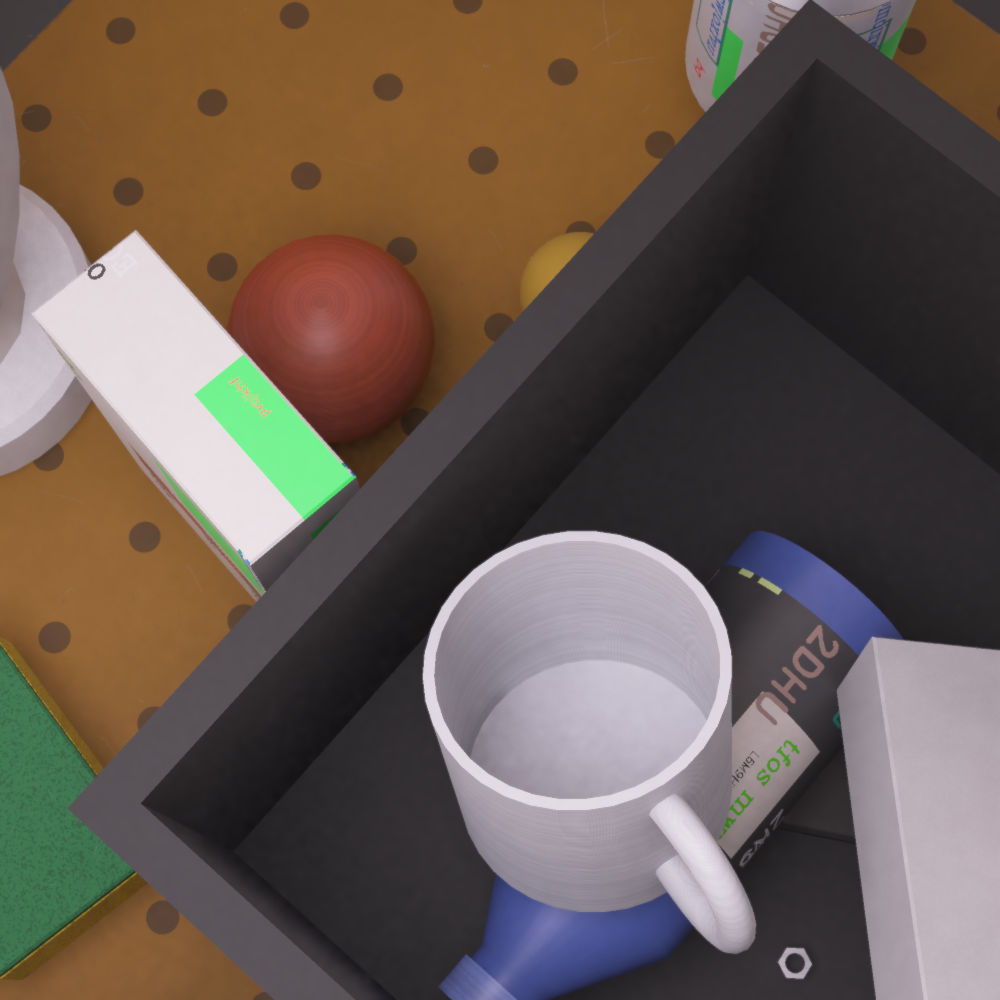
Looking through the camera, the box located at x=197, y=413 is about 52.2 centimetres away.
Looking at the mug located at x=592, y=717 and pixel x=261, y=136, the camera sits closer to the mug located at x=592, y=717.
The camera sees pixel x=61, y=491 at a depth of 68.6 centimetres.
Pixel x=41, y=295 appears at a camera distance of 66.8 centimetres.
